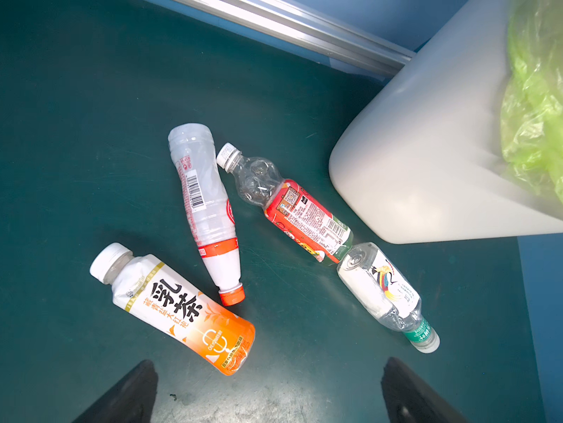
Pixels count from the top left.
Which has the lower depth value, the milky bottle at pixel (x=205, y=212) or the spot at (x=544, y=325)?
The milky bottle at pixel (x=205, y=212)

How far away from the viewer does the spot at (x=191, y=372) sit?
273 mm

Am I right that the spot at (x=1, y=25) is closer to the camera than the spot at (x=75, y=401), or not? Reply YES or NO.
NO

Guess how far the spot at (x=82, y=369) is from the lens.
234 mm

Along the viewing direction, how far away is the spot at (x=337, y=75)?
465 mm

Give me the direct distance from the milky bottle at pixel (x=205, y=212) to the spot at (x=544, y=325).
754 mm

